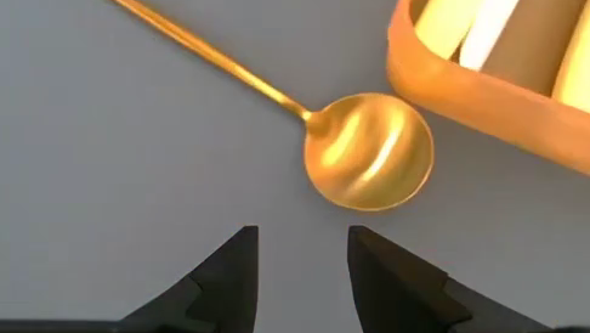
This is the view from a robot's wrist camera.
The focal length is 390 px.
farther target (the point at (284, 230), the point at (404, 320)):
the point at (284, 230)
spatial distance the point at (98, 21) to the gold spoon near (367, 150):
14.6 centimeters
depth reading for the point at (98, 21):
19.0 centimeters
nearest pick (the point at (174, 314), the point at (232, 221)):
the point at (174, 314)
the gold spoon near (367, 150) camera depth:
17.9 centimeters
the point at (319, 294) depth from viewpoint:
18.6 centimeters
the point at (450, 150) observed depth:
18.8 centimeters
